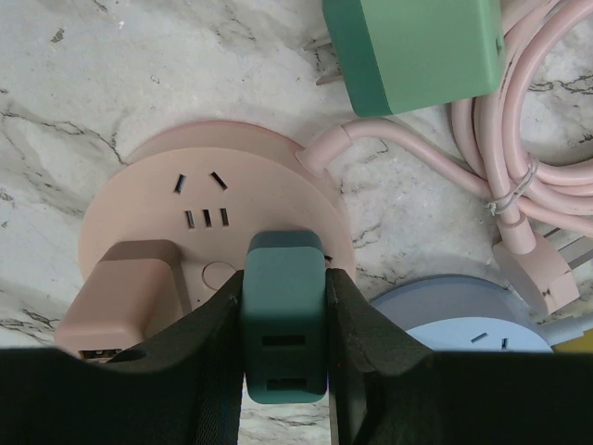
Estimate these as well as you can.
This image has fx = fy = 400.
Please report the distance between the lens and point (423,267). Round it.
Approx. 19 cm

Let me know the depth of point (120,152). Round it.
Approx. 16 cm

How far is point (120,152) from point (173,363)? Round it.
Approx. 12 cm

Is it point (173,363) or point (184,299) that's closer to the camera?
Point (173,363)

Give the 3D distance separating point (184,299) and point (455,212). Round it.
Approx. 12 cm

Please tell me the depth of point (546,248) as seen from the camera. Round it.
Approx. 16 cm

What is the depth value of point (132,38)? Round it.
Approx. 14 cm

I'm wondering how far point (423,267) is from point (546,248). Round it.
Approx. 5 cm

